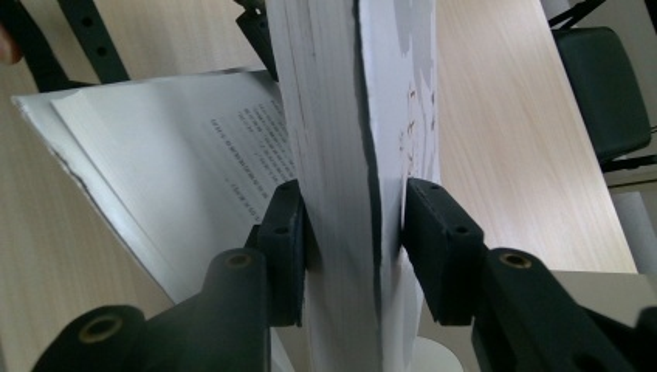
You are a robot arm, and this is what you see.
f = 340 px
**Which of these two is further from the camera: the spot at x=606, y=59, the spot at x=467, y=262?**
The spot at x=606, y=59.

**Which is the closer of the two, the spot at x=161, y=217 or the spot at x=498, y=233?**
Pretty sure it's the spot at x=161, y=217.

**distance from camera to the spot at x=527, y=299?**
Somewhere near 2.3 inches.

**Distance, the spot at x=606, y=59 to the spot at x=467, y=262?**
It comes to 45.5 inches.

**How far does the spot at x=594, y=95 lie from the point of view of this shot?**
Roughly 33.3 inches from the viewpoint.

